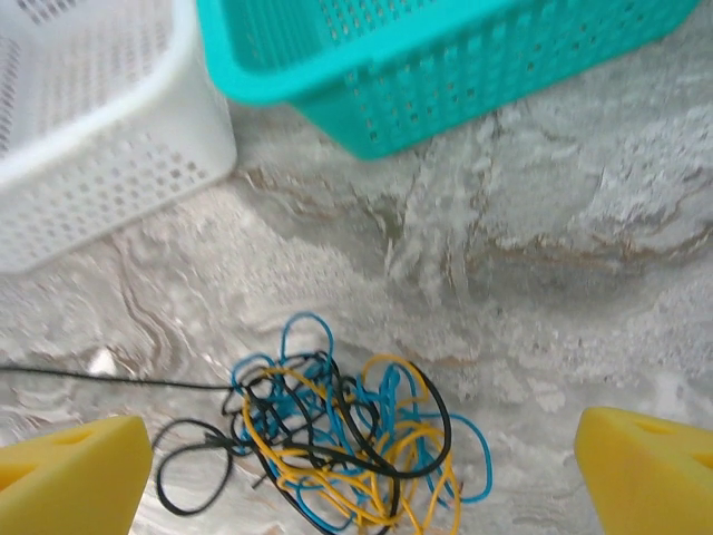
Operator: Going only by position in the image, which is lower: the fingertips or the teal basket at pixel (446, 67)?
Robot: The fingertips
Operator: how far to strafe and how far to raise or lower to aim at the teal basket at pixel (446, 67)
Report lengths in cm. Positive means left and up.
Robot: [-3.8, 7.0]
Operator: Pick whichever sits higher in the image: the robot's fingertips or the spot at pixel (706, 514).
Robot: The robot's fingertips
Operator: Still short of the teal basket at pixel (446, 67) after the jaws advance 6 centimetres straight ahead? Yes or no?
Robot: Yes
